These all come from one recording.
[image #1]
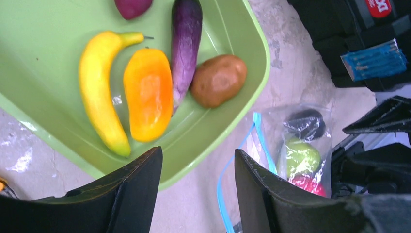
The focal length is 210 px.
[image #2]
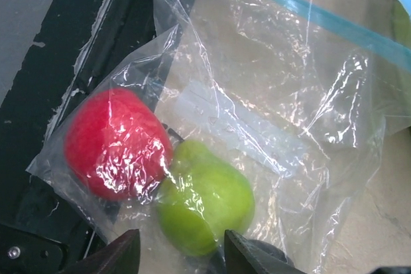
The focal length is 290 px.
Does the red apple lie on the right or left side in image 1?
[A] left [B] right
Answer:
[B]
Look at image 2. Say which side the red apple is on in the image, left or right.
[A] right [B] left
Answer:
[B]
